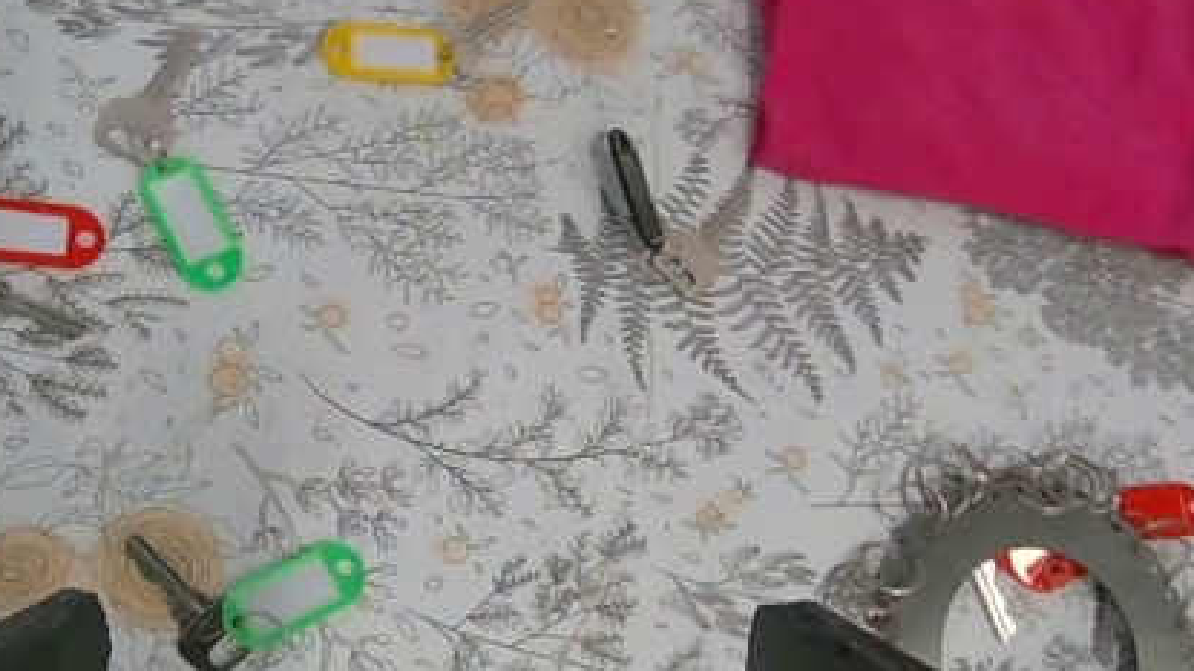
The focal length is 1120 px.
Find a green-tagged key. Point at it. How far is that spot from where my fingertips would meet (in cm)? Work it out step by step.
Where the fingertips would meet: at (421, 622), depth ≈ 14.9 cm
Green-tagged key: at (176, 194), depth ≈ 37.6 cm
Forward = object depth − fingertip depth = 37.6 − 14.9 = 22.7 cm
Right of the fingertips ≈ -8.8 cm
Down from the fingertips ≈ -11.5 cm
Total distance = √(forward² + right² + down²) = √(22.7² + (-8.8)² + (-11.5)²) = 26.9 cm
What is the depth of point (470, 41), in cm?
41.6
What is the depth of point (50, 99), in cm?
37.4
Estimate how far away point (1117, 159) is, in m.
0.457
